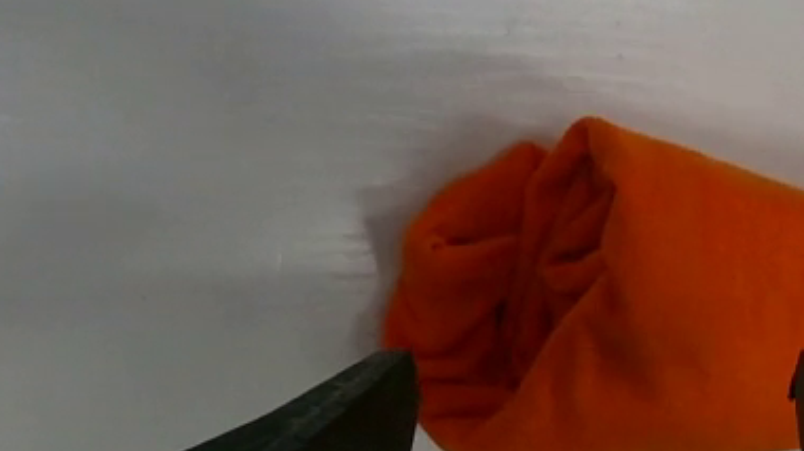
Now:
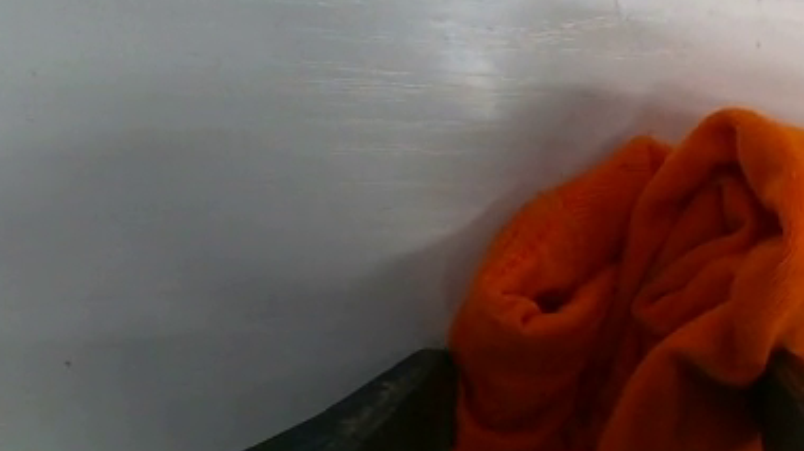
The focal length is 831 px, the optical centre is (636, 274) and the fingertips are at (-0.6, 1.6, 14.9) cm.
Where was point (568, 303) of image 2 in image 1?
[471, 246]
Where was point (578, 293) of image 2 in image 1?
[482, 243]
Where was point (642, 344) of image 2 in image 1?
[546, 298]
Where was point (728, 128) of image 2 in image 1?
[584, 129]
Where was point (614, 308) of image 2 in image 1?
[518, 266]
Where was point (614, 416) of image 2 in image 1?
[532, 360]
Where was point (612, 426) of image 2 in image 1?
[530, 369]
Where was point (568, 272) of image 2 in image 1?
[471, 224]
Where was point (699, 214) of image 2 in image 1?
[575, 200]
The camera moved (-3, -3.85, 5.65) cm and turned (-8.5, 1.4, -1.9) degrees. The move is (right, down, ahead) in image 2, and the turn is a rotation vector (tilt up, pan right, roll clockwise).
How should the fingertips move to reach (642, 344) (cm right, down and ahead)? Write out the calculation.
Match in image 1: (546, 298)
Lens distortion: small
With the camera's turn undone = (546, 298) rotated by (8.5, -1.4, 1.9) degrees = (526, 171)
Shift in y = 171 - 344 = -173 px
Pixels from centre = 171 - 274 = -103 px
Depth = (focal length · move down - pixels from centre · move ahead) / shift = (831 · (-3.85) - (-103) · 5.65) / (-173) = (-3199.35 - (-581.95)) / (-173) = -2617.4 / (-173) = 15.1 cm
Right of the camera = (x - centre x) · depth / focal length = (642 - 636) · 15.1 / 831 = 0.1 cm
Down from the camera = (y - centre y) · depth / focal length = (344 - 274) · 15.1 / 831 = 1.3 cm
Offset = (right, down, depth) - fingertips = (0.1, 1.3, 15.1) - (-0.6, 1.6, 14.9) = (0.7, -0.3, 0.2) cm
Between the fingers? yes
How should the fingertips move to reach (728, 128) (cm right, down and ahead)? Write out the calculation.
Match in image 1: (584, 129)
Lens distortion: small
With the camera's turn undone = (584, 129) rotated by (8.5, -1.4, 1.9) degrees = (568, -5)
Shift in x = 568 - 728 = -160 px
Pixels from centre = 568 - 636 = -68 px
Depth = (focal length · move right - pixels from centre · move ahead) / shift = (831 · (-3) - (-68) · 5.65) / (-160) = (-2493 - (-384.2)) / (-160) = -2108.8 / (-160) = 13.2 cm
Right of the camera = (x - centre x) · depth / focal length = (728 - 636) · 13.2 / 831 = 1.5 cm
Down from the camera = (y - centre y) · depth / focal length = (128 - 274) · 13.2 / 831 = -2.3 cm
Offset = (right, down, depth) - fingertips = (1.5, -2.3, 13.2) - (-0.6, 1.6, 14.9) = (2.1, -3.9, -1.7) cm
Between the fingers? no
